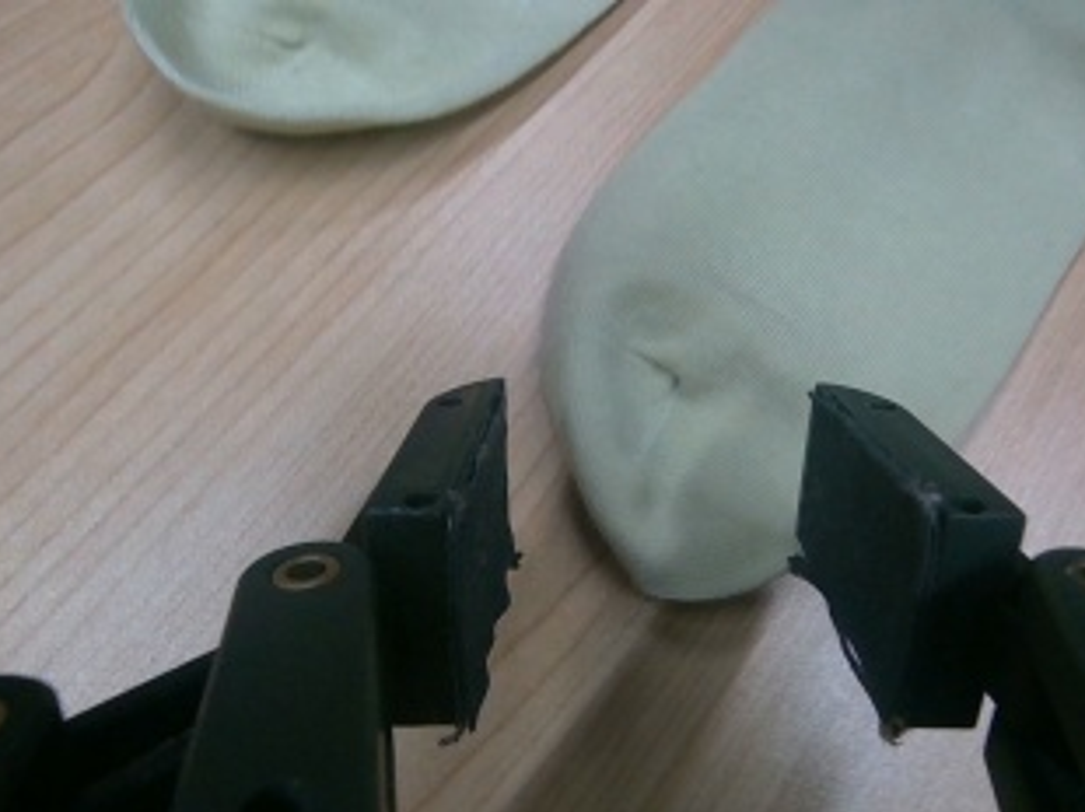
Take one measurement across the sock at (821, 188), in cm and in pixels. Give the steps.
Physical span: about 7.5 cm
Opposite edges: (702, 93), (1016, 344)
Apparent span = sqrt((1016 - 702)^2 + (344 - 93)^2) = 402 px
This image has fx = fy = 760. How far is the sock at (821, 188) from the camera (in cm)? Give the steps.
Depth = focal length * physical span / apparent span = 760 * 7.5 / 402 = 14.2 cm
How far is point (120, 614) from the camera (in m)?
0.113
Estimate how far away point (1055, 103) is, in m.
0.153
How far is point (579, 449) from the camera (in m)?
0.119
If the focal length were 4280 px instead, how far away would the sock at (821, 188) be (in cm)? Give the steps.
Depth = focal length * physical span / apparent span = 4280 * 7.5 / 402 = 79.9 cm
